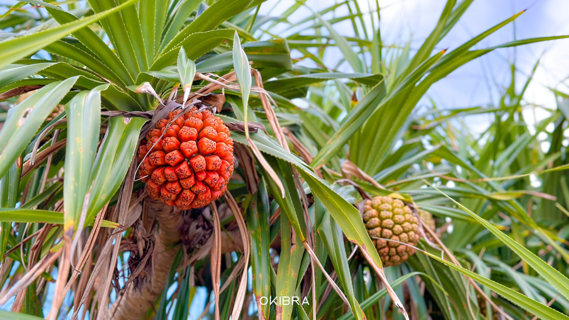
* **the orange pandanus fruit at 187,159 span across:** 18.1 centimeters
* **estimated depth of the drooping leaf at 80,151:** 63.8 centimeters
